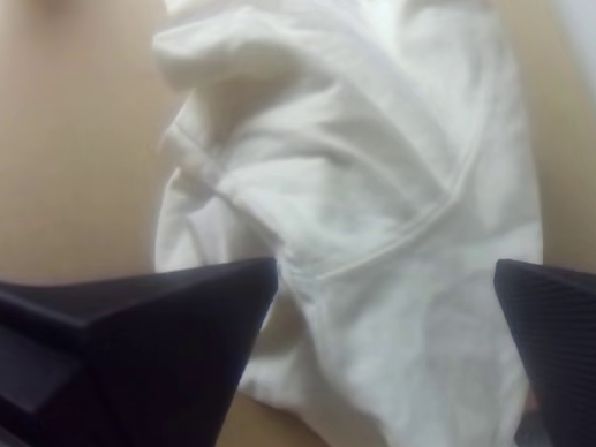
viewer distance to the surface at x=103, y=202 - 19.2 centimeters
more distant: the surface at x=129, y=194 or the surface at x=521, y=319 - the surface at x=129, y=194
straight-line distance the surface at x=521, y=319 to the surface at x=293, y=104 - 13.4 centimeters
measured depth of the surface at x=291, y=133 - 17.5 centimeters
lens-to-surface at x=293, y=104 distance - 17.8 centimeters
